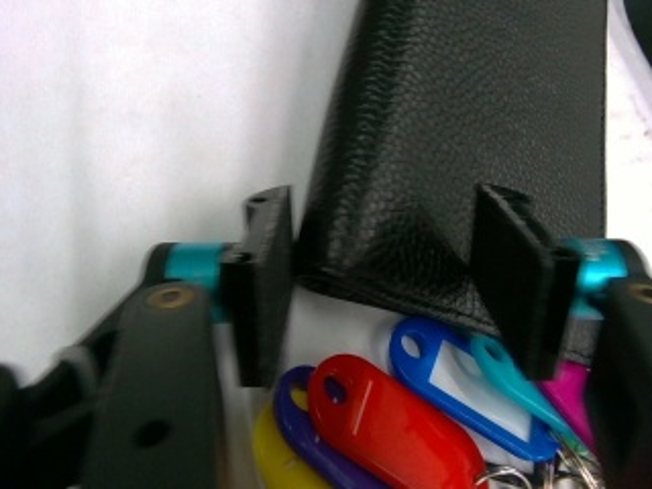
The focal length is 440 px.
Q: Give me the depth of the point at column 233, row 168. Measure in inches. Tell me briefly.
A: Along the camera's viewing axis, the point at column 233, row 168 is 4.4 inches out.
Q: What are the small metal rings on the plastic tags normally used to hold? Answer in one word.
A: Keys
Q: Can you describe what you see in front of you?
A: A black item with a leather-like texture lies on a white surface between my two dark gripper fingers. Below it is a bunch of plastic key tags in several bright colours, some with metal rings. Part of the gripper has teal sections on both sides.
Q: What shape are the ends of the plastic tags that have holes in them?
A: The ends with holes are rounded.
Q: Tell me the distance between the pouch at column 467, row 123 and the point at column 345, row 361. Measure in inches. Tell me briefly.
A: Straight-line distance, the pouch at column 467, row 123 to the point at column 345, row 361: 2.7 inches.
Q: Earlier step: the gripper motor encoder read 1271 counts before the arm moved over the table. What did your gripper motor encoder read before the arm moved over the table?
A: 1271 counts
